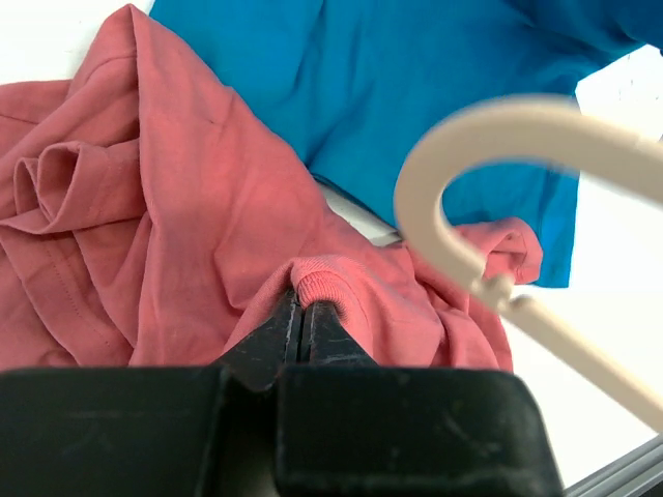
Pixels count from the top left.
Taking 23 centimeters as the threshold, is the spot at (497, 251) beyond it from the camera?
Yes.
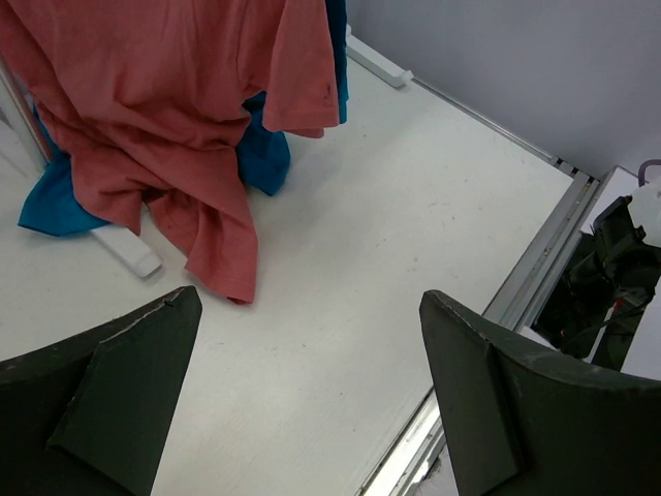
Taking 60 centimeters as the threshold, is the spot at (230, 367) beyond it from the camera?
No.
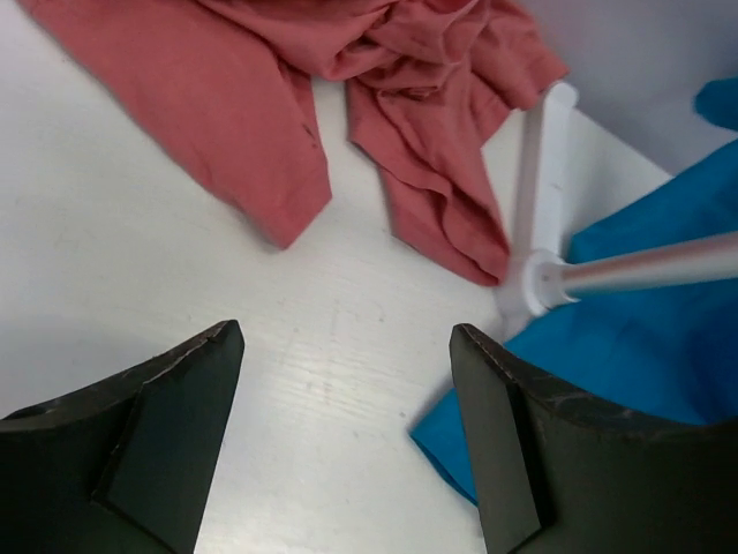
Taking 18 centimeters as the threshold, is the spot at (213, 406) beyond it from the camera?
No.
